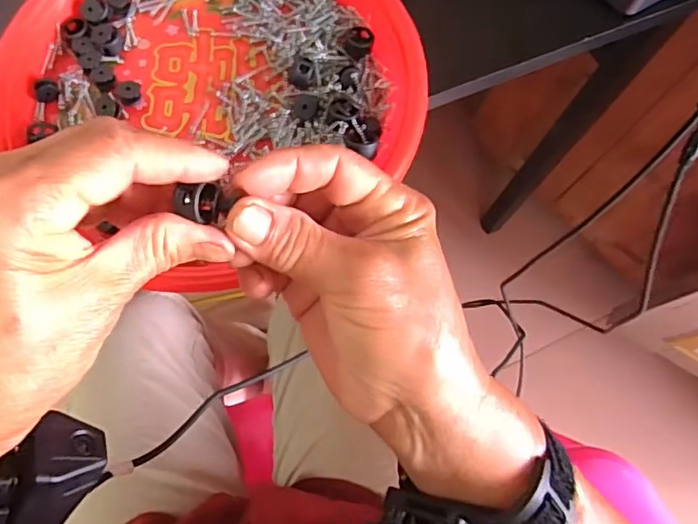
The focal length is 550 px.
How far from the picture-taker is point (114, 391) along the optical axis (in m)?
0.479

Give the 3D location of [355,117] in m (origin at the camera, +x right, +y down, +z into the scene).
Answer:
(0.003, -0.079, 0.291)

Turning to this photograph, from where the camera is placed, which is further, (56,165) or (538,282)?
(538,282)

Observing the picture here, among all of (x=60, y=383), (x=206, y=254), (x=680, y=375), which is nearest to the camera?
(x=60, y=383)

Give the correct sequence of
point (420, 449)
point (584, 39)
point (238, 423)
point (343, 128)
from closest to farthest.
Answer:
point (420, 449) < point (343, 128) < point (584, 39) < point (238, 423)

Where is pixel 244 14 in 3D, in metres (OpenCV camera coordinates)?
(-0.065, -0.156, 0.325)

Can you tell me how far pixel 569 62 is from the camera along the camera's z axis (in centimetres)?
81.0

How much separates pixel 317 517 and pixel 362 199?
29.4cm

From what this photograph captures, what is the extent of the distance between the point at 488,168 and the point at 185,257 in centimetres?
101.0

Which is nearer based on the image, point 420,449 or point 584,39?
point 420,449

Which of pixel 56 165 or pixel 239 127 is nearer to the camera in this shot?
pixel 56 165

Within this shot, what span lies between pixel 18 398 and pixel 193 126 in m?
0.185

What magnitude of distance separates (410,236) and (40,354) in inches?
5.26

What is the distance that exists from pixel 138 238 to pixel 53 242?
1.28 inches

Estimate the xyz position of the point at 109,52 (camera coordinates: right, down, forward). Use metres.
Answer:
(-0.147, -0.129, 0.313)

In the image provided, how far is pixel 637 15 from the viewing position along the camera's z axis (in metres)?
0.353

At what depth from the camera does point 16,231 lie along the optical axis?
0.145 meters

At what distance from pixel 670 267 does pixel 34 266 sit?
0.949 metres

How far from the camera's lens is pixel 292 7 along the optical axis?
1.081ft

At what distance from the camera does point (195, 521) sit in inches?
17.67

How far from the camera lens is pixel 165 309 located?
534mm

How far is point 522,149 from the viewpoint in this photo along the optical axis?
3.268ft

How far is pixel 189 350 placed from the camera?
1.795ft
